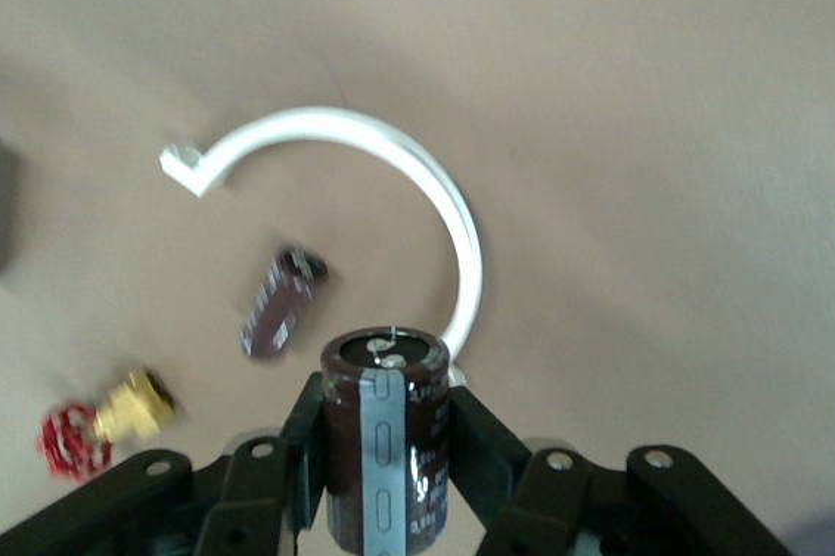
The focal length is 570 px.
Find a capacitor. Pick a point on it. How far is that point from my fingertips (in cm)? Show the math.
Where the fingertips would meet: at (392, 424), depth ≈ 16.4 cm
Capacitor: at (385, 401), depth ≈ 12.6 cm
Ahead = object depth - fingertip depth = 12.6 - 16.4 = -3.8 cm
Right of the fingertips ≈ 0.1 cm
Down from the fingertips ≈ -1.9 cm
Distance = sqrt(ahead^2 + right^2 + down^2) = sqrt((-3.8)^2 + 0.1^2 + (-1.9)^2) = 4.2 cm
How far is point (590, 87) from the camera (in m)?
0.26
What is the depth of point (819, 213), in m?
0.26
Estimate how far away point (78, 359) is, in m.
0.38
